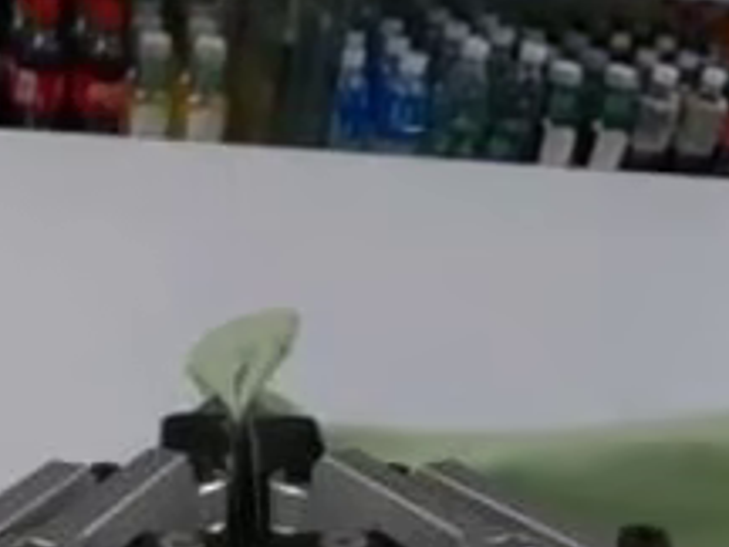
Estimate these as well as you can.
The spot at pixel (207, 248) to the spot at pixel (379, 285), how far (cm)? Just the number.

6.9

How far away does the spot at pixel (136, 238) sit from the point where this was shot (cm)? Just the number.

43.4

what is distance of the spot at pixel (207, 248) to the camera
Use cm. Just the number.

43.9

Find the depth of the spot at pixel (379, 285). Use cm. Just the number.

44.8

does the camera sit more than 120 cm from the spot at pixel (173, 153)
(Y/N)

N

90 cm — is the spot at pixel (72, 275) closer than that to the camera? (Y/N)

Y

